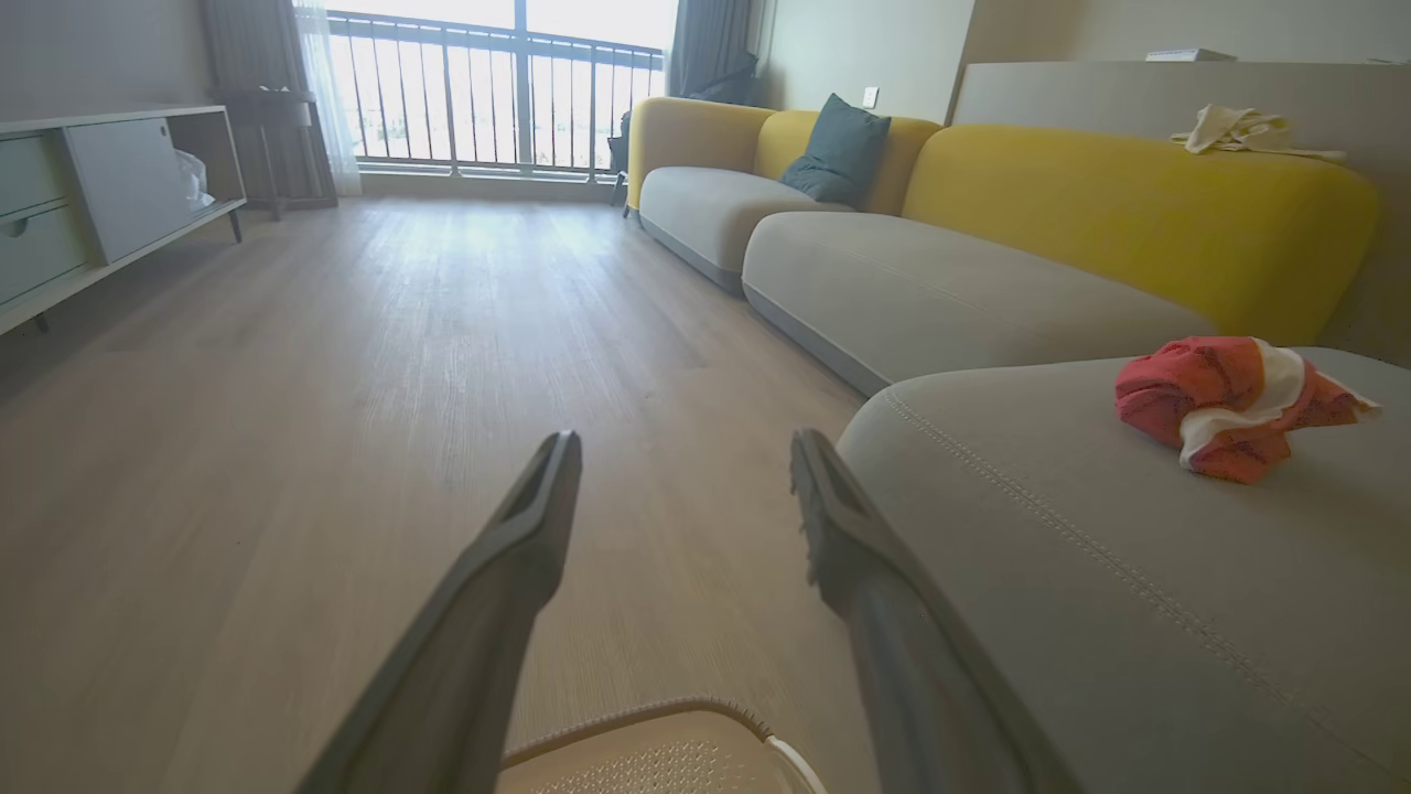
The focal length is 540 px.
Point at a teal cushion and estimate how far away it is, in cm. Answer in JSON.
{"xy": [843, 156], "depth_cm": 180.2}
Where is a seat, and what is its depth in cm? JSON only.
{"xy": [1047, 528], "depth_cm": 43.3}
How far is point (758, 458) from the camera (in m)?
1.06
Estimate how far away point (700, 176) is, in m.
2.17
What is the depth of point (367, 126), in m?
2.86
